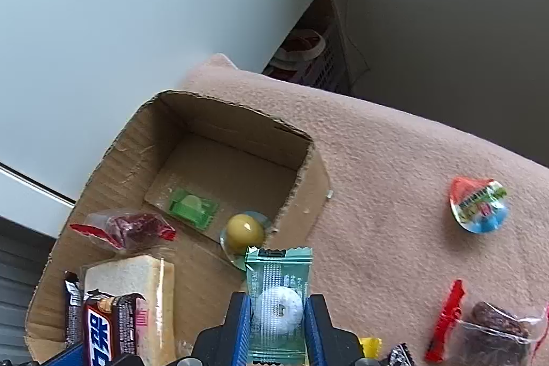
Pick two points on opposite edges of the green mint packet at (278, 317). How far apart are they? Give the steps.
Physical size ≈ 4.3 cm
Edge pixels: (278, 249), (278, 364)
Size in the image = 364 - 249 = 115 px
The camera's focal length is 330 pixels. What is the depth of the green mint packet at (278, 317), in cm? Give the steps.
Depth = focal length · physical size / size in the image = 330 · 4.3 / 115 = 12.3 cm
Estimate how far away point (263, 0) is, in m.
0.412
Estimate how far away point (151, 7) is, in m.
0.277
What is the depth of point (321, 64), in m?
0.694
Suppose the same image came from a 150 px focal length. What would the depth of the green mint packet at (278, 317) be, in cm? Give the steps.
Depth = focal length · physical size / size in the image = 150 · 4.3 / 115 = 5.6 cm
